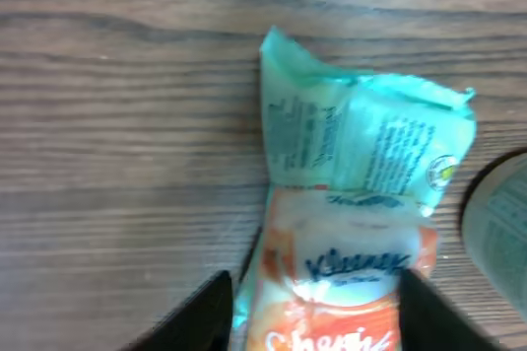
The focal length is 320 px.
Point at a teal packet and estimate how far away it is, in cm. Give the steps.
Location: (370, 130)
Endpoints: (262, 101), (458, 163)
Size in pixels = √((458 − 262)² + (163 − 101)²) = 206 px
Real size ≈ 6.8 cm
Distance from the camera = focal length × real size ÷ size in pixels = 320 × 6.8 ÷ 206 = 10.6 cm
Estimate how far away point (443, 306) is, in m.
0.067
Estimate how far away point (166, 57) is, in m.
0.120
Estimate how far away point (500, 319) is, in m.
0.170
